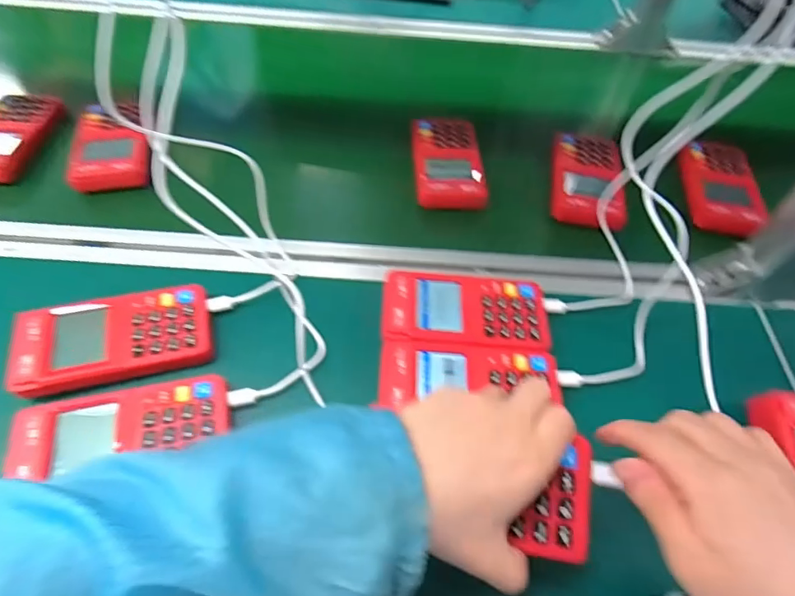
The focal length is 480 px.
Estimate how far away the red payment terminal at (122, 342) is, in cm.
37.1
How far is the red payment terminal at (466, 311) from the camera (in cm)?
40.5
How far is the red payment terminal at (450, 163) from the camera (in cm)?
52.0
